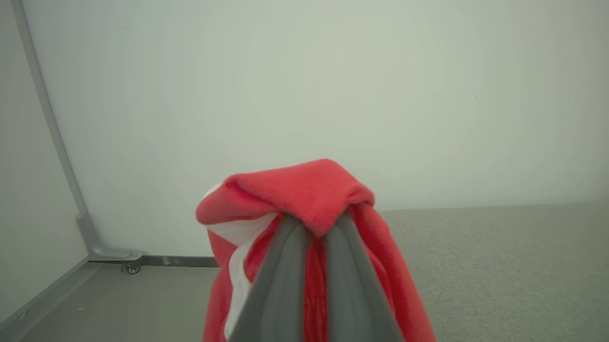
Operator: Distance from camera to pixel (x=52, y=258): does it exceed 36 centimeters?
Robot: yes
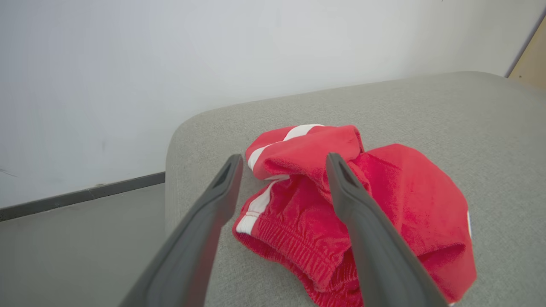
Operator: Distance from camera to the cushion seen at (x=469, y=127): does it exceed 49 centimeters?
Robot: no
